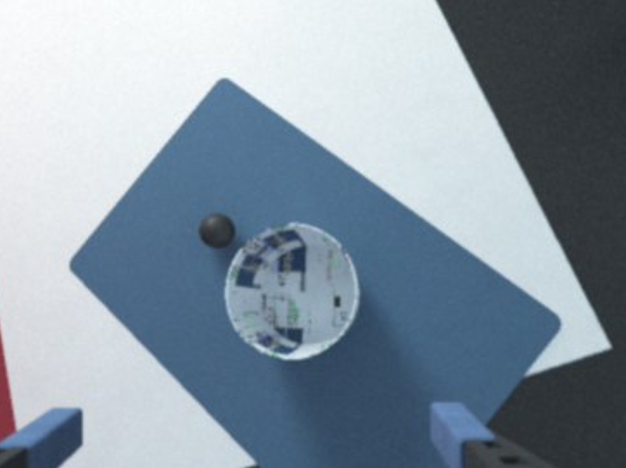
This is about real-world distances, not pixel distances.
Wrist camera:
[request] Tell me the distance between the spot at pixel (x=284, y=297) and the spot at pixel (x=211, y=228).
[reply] 0.117 m
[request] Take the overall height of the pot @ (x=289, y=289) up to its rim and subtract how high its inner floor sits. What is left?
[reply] 0.087 m
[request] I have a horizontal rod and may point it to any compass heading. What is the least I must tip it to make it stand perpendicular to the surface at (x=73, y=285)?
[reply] 88°
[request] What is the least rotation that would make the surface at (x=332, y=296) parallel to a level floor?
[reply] 0°
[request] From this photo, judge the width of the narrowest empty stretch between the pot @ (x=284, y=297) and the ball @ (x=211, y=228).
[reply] 0.048 m
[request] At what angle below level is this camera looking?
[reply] 75°
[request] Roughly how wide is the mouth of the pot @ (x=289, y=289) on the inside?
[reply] 0.129 m
